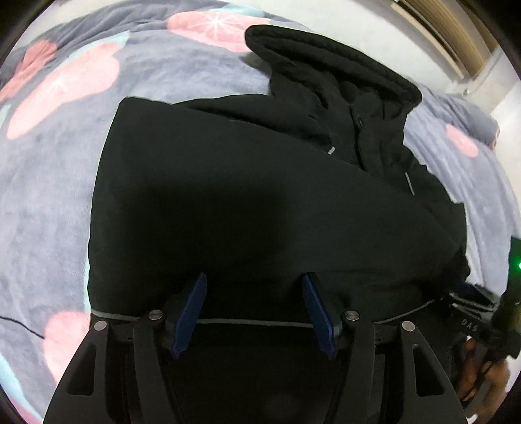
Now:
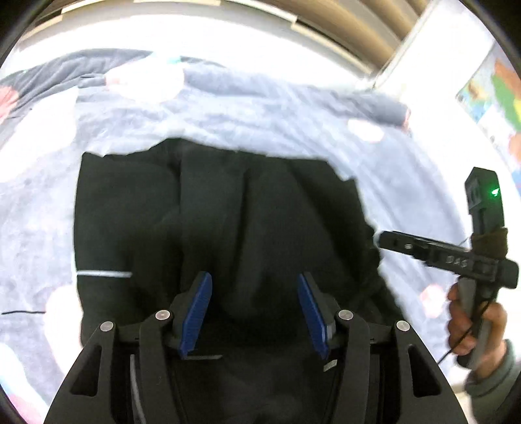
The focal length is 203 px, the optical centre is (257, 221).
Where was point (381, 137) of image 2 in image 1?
[476, 153]
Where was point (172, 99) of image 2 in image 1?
hidden
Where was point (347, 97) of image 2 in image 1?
[443, 98]
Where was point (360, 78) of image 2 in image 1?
[451, 80]
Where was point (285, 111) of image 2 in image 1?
hidden
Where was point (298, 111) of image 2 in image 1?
hidden
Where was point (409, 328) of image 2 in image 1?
on the gripper
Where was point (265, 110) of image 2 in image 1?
hidden
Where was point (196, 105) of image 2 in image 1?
hidden
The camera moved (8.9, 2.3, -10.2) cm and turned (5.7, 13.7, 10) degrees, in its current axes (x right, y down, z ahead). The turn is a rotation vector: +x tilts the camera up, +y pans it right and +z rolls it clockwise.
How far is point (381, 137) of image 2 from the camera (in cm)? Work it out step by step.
Match in image 1: (476, 153)
Lens distortion: too large to triangulate
Depth ≈ 55.3 cm
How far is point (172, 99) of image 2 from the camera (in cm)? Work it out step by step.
Match in image 1: hidden, so can't triangulate
Depth ≈ 37.5 cm
